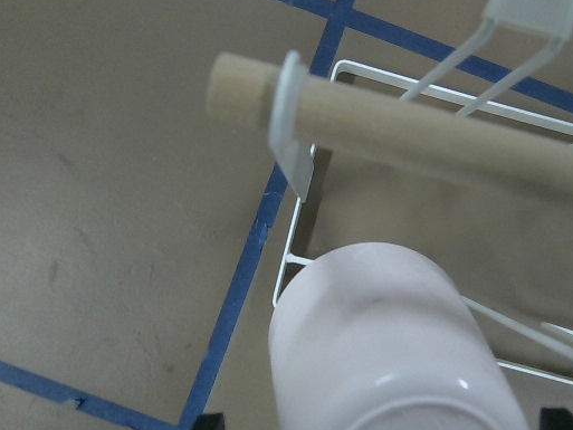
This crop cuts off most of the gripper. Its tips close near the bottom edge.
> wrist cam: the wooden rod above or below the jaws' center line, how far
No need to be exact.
9 cm up
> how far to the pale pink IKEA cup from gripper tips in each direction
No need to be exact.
0 cm right, then 3 cm up, then 5 cm back
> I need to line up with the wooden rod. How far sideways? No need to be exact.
1 cm left
